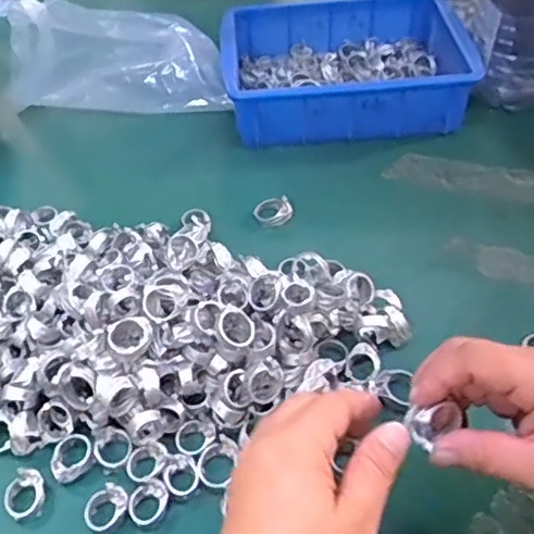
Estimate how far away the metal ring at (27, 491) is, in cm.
40.8
